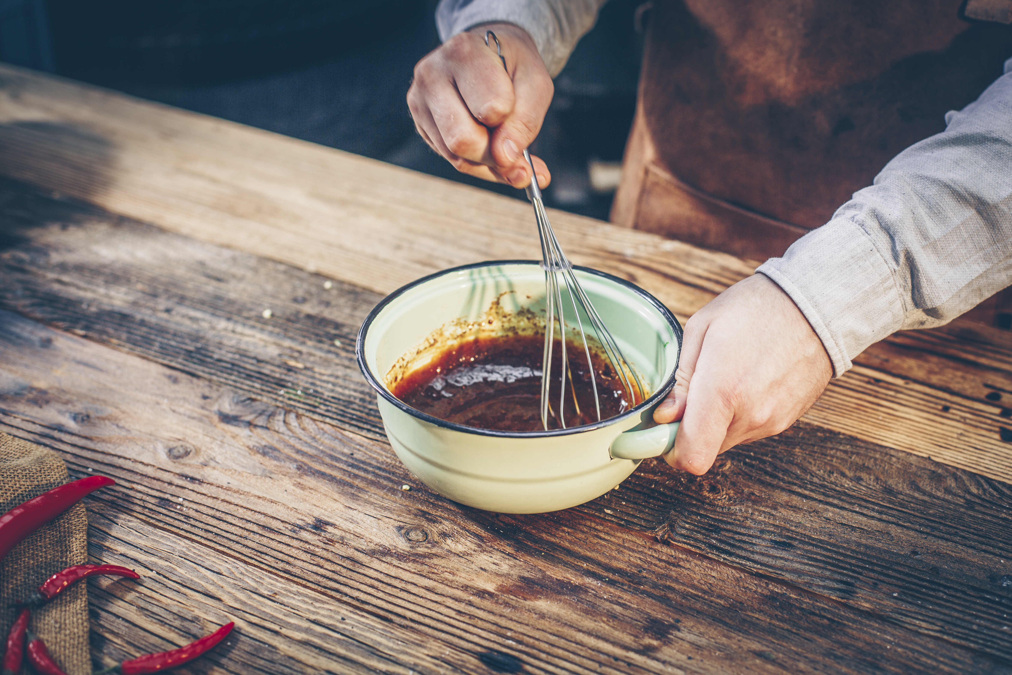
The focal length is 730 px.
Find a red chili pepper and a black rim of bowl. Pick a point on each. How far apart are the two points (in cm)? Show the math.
Red chili pepper: pixel (71, 578), depth ≈ 38.1 cm
Black rim of bowl: pixel (510, 433), depth ≈ 35.6 cm
Offset in the image plane ≈ 24.2 cm
Depth offset = 38.1 - 35.6 = 2.5 cm
Straight-line distance = √(offset in the image plane² + depth offset²) = √(24.2² + 2.5²) = 24.3 cm
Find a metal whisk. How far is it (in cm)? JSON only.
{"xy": [558, 307], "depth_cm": 47.9}
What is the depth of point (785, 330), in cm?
43.3
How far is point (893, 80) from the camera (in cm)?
62.1
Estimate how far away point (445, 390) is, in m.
0.49
